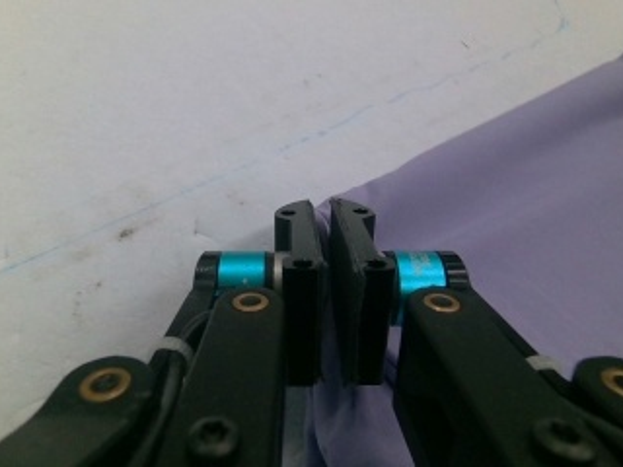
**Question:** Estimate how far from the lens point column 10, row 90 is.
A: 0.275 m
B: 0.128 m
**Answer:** B

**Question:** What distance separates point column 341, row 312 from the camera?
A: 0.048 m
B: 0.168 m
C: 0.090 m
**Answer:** C

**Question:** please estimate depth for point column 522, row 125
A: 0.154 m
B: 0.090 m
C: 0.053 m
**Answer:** A

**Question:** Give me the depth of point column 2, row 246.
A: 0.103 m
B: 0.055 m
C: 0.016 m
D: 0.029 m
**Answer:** A

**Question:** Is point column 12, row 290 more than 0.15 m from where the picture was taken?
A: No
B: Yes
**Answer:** A

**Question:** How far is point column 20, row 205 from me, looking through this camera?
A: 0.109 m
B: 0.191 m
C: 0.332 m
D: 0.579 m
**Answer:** A

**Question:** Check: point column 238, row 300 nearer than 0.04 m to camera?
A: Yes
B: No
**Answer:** B

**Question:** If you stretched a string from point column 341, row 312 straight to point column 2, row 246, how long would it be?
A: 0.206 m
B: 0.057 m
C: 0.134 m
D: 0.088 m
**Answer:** D

